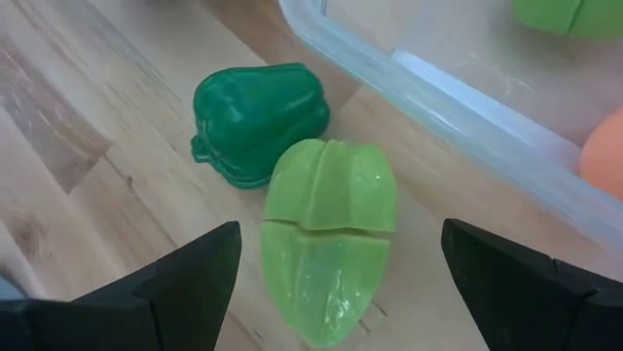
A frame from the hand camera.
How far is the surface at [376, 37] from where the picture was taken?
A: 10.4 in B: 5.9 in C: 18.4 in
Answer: B: 5.9 in
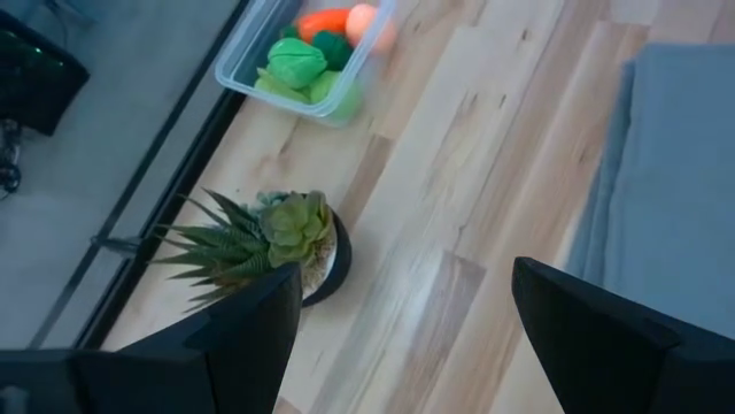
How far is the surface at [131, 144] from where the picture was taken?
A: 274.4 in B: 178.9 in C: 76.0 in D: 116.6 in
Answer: C: 76.0 in
